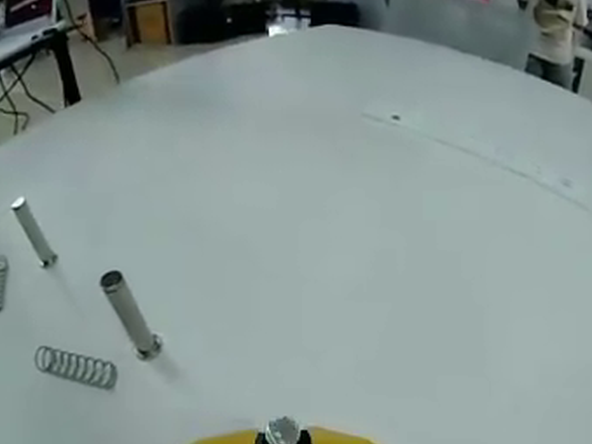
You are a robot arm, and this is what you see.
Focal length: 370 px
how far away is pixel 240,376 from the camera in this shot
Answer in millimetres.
About 175 mm.

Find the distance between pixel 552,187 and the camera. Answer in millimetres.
About 328 mm.

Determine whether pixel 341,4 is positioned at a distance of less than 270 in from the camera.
Yep.

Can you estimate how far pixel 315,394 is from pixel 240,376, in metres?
About 0.039 m.

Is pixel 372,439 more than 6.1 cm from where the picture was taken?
Yep.

